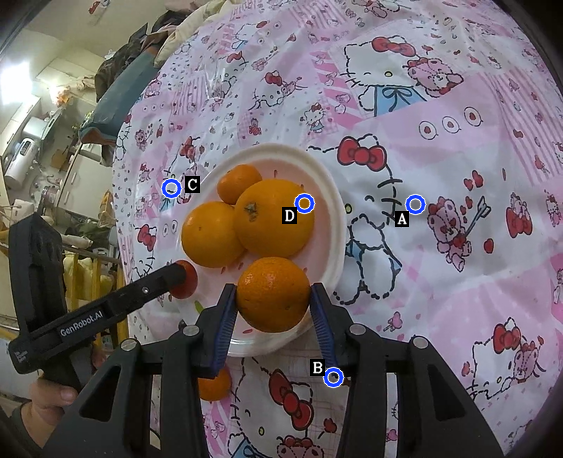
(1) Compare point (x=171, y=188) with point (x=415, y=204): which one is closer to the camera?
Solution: Point (x=415, y=204).
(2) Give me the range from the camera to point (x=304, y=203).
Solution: 153 mm.
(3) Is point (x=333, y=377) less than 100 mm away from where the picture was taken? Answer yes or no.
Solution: No.
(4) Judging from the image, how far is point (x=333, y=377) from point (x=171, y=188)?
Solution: 318 mm.
